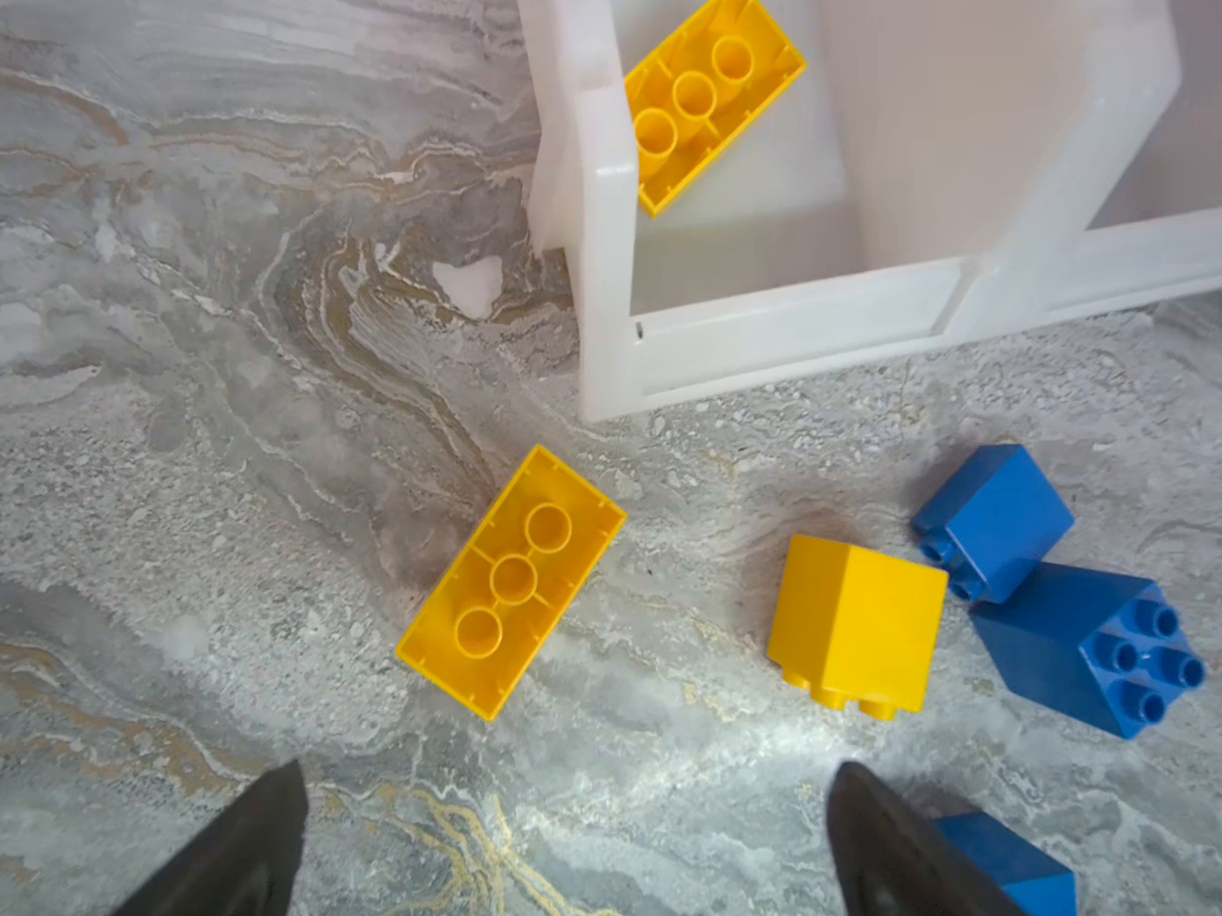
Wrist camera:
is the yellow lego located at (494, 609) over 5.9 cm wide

nope

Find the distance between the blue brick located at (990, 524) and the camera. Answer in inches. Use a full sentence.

The blue brick located at (990, 524) lies at roughly 7 in from the camera.

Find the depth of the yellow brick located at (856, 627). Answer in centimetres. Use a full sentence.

Looking through the camera, the yellow brick located at (856, 627) is about 17 cm away.

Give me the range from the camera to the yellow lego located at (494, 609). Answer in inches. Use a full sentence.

Along the camera's viewing axis, the yellow lego located at (494, 609) is 6 in out.

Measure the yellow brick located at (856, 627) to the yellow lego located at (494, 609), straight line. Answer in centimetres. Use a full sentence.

The estimated distance from the yellow lego located at (494, 609) to the yellow brick located at (856, 627) is 10 cm.

